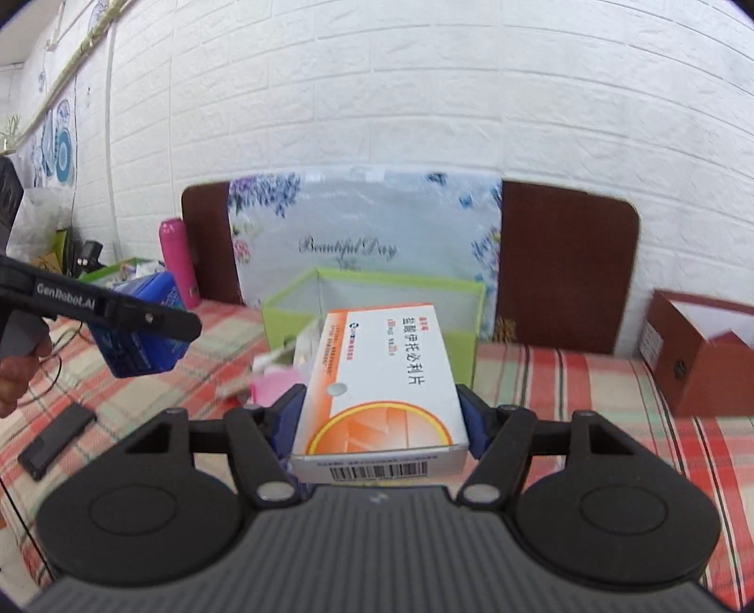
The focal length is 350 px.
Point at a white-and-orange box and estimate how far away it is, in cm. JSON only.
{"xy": [382, 377], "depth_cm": 13.3}
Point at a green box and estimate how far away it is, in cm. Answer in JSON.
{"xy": [467, 349], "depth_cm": 36.9}
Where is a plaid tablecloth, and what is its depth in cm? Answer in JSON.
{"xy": [589, 377], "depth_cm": 40.4}
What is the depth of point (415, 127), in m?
0.474
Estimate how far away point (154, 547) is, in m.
0.035
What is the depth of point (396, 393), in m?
0.126
